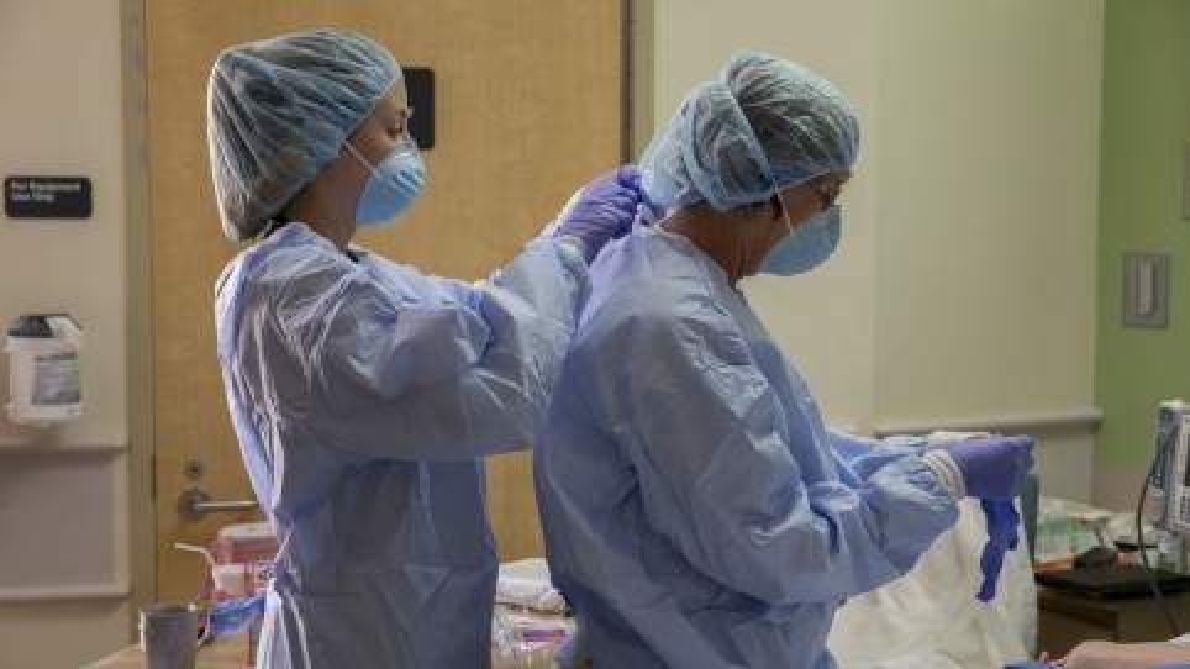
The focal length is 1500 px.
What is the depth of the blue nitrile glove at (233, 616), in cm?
223.9
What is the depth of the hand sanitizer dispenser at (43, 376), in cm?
301.4
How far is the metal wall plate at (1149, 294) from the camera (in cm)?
383.8
